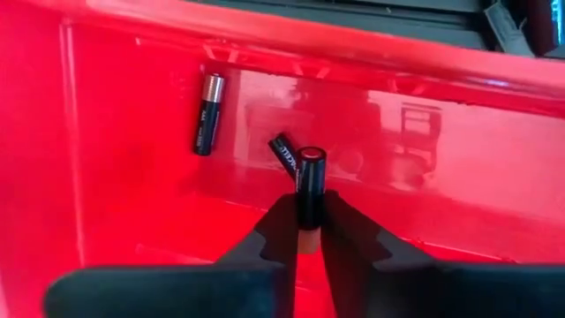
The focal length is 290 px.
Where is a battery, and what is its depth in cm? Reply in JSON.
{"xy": [208, 115], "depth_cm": 15.3}
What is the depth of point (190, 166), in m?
0.16
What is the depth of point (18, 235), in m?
0.09
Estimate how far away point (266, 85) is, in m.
0.15
